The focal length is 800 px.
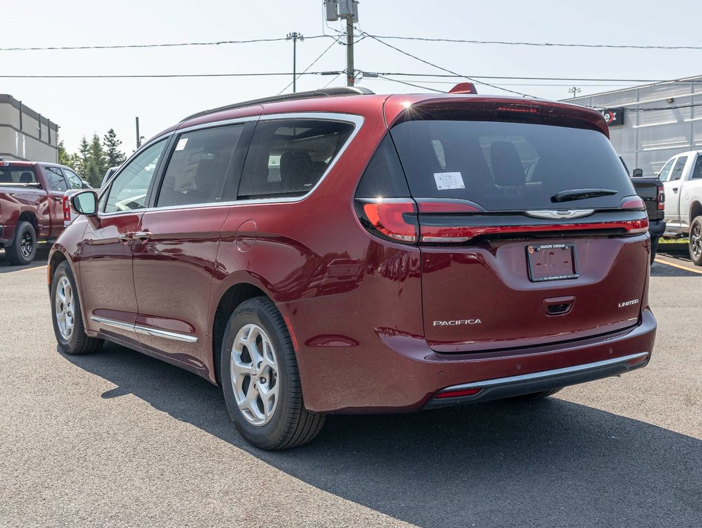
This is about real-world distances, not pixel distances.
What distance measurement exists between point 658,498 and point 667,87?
3667 centimetres

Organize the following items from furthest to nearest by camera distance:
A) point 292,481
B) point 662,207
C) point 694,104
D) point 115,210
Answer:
point 694,104, point 662,207, point 115,210, point 292,481

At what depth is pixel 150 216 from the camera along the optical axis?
5.14 metres

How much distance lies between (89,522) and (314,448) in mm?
1253

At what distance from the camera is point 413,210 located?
3.44 m

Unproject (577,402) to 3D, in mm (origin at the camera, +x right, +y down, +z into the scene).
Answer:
(1401, 859, 4977)

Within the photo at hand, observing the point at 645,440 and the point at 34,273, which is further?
the point at 34,273

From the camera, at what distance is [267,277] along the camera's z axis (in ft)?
12.8

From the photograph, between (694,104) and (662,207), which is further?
(694,104)

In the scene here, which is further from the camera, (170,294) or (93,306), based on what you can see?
(93,306)

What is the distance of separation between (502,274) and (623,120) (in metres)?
37.8

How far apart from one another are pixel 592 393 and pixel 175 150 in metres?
3.11

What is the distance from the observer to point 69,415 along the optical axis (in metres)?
4.75

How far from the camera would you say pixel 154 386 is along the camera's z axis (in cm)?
550

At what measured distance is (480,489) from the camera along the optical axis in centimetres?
354

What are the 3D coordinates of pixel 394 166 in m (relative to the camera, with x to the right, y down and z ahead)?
(0.19, -0.43, 3.54)

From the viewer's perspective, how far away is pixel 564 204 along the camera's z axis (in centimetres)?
376

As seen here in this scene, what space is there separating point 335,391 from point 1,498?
1518 mm

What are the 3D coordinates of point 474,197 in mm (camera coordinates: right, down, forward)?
(543, -292, 3533)

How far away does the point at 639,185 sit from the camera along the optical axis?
38.6 ft

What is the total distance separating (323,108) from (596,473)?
2209 mm

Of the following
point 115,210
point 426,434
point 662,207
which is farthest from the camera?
point 662,207

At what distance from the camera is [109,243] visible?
5.62 meters
